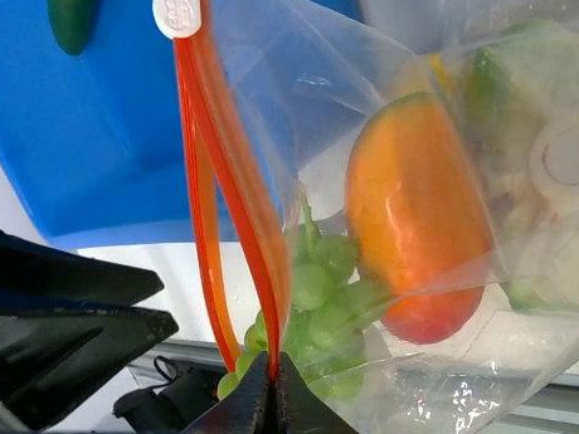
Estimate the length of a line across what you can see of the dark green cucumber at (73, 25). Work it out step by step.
True size ≈ 4.1 cm
Endpoints: (50, 25), (95, 25)
Size in pixels = 95 - 50 = 45 px
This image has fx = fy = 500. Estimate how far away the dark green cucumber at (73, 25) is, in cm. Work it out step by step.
Distance = focal length × true size / size in pixels = 500 × 4.1 / 45 = 45.6 cm
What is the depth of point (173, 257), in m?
0.61
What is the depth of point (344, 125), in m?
0.23
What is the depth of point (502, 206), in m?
0.24
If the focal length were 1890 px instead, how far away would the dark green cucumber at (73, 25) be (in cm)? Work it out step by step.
Distance = focal length × true size / size in pixels = 1890 × 4.1 / 45 = 172.2 cm
